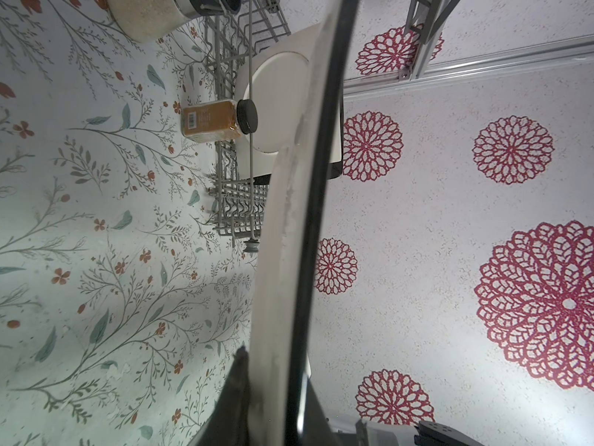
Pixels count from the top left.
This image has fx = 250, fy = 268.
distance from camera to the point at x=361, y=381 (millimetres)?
820
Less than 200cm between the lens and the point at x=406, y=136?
Yes.
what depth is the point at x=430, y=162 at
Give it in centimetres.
78.6
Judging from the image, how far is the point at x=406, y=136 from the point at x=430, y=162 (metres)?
0.104
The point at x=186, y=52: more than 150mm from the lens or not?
Yes.
